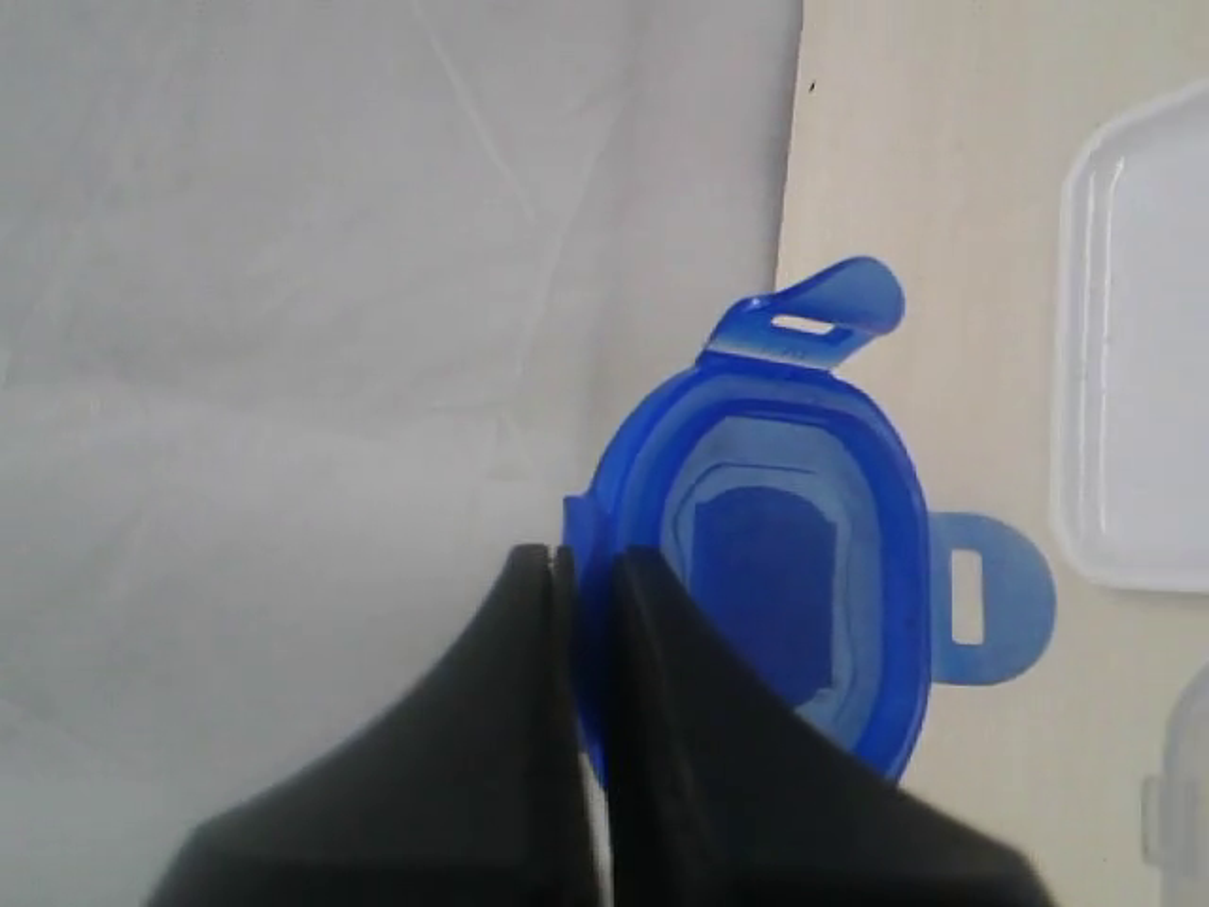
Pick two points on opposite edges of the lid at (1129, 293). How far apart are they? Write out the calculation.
True size ≈ 19.4 cm
Edge pixels: (1129, 114), (1129, 586)
Size in the image = 586 - 114 = 472 px
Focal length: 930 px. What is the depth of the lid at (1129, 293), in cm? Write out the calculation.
Distance from the camera = focal length · true size / size in the image = 930 · 19.4 / 472 = 38.2 cm
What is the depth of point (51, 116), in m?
0.49
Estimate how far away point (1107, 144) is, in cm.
40.0
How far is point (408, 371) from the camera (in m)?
0.55
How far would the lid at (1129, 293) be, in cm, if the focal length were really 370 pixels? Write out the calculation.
Distance from the camera = focal length · true size / size in the image = 370 · 19.4 / 472 = 15.2 cm
